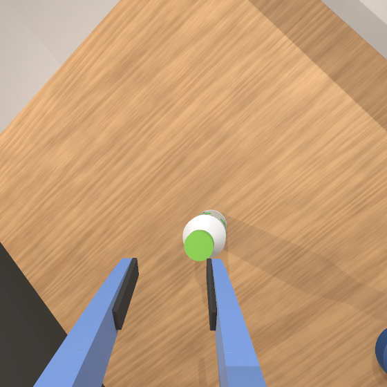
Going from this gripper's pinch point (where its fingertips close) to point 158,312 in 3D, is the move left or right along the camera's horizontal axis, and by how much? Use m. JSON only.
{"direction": "left", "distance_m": 0.051}

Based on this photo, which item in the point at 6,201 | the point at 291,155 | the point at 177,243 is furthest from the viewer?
the point at 6,201

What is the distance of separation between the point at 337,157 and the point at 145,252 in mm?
350

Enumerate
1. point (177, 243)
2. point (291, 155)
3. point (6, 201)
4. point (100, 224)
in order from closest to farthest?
point (291, 155) < point (177, 243) < point (100, 224) < point (6, 201)

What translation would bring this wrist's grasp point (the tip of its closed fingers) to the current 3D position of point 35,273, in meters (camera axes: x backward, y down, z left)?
(-0.316, 0.120, 0.296)

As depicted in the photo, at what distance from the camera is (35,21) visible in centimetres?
135.8

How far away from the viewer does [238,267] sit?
358mm

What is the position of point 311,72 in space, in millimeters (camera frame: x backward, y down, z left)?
(-340, -190, -184)

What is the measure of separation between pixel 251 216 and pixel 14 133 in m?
0.482

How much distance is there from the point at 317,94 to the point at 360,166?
0.422 feet

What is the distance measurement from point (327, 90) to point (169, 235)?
343mm

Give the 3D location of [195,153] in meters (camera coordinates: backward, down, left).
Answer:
(-0.370, -0.068, -0.003)

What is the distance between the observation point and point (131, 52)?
0.389 m

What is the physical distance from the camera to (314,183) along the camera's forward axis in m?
0.339

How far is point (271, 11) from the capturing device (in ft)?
1.147

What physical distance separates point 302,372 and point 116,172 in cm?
45.1

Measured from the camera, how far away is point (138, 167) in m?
0.387

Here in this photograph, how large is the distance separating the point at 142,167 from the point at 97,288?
239mm

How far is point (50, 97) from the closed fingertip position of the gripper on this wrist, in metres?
0.464

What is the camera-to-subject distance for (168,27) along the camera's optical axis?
1.241 ft

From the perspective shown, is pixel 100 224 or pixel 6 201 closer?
pixel 100 224

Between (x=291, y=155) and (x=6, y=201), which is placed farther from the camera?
(x=6, y=201)

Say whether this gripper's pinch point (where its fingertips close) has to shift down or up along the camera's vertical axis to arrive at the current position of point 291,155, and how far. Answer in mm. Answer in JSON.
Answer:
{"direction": "up", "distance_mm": 96}

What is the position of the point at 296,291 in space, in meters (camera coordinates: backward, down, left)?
(-0.344, 0.155, -0.162)

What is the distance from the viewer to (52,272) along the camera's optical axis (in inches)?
16.40

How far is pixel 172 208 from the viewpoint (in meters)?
0.377
